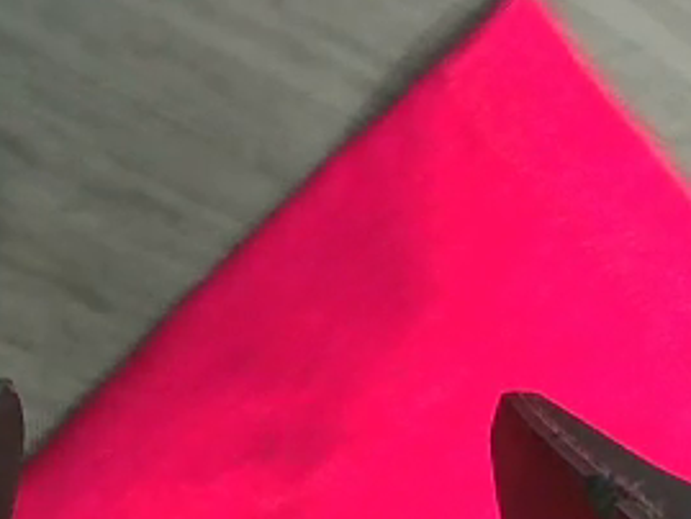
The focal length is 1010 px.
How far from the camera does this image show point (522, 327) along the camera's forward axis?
180mm

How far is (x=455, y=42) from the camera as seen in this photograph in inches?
6.65

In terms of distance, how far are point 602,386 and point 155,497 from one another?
0.272ft

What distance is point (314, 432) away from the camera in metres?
0.17

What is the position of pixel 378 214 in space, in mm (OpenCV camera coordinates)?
(5, -7, 168)

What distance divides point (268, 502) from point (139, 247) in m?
0.05

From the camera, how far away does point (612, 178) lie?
180mm

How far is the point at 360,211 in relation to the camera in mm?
167

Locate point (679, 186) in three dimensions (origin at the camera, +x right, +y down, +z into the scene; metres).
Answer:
(0.060, -0.013, 0.186)

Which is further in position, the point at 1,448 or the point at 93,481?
the point at 93,481

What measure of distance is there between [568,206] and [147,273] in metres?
0.07

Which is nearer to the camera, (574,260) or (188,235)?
(188,235)

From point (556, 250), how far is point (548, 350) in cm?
1.8

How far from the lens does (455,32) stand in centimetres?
16.9

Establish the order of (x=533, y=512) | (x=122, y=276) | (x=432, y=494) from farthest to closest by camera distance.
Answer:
(x=432, y=494), (x=122, y=276), (x=533, y=512)

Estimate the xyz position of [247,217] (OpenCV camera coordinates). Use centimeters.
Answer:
(-1.6, -0.7, 16.3)

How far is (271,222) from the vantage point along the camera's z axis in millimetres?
164

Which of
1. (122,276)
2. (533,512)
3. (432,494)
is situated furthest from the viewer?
(432,494)

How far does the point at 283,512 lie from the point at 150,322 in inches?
1.60

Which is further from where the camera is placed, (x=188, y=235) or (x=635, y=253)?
(x=635, y=253)

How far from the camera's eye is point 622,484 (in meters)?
0.10

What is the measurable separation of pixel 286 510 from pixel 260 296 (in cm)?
3.8

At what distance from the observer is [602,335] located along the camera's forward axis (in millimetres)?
185
